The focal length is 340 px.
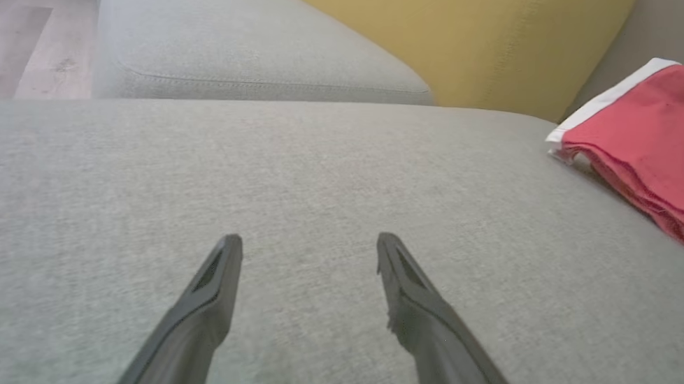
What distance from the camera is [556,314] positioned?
16.7 cm

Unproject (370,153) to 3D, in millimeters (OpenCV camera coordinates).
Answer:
(20, -28, 251)

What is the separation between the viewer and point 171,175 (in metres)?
0.17

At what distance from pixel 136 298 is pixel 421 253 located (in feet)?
0.42

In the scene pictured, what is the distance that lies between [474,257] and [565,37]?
63.9cm

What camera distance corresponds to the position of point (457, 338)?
6.8cm

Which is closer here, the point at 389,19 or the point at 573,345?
the point at 573,345

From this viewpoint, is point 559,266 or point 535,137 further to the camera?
point 535,137

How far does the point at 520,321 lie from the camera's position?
0.511 ft

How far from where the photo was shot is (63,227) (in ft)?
0.42

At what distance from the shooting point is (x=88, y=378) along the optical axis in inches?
3.46

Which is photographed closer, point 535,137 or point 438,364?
point 438,364

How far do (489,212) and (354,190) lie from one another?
3.49 inches

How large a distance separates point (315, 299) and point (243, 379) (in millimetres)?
41

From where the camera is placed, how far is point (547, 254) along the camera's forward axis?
8.03 inches

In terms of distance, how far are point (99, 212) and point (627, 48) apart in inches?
37.48

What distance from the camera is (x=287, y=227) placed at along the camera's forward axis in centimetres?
16.2

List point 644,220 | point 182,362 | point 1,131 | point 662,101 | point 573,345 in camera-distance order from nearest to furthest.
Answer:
point 182,362, point 573,345, point 1,131, point 644,220, point 662,101

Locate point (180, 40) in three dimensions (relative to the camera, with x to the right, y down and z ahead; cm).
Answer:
(-22.3, -21.1, 46.3)

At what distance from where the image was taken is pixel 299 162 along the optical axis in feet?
0.71

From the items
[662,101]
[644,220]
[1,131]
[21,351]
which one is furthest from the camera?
[662,101]

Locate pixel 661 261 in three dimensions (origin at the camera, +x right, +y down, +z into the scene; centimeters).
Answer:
(22.0, 4.8, 24.4)

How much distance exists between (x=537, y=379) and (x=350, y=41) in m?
0.66
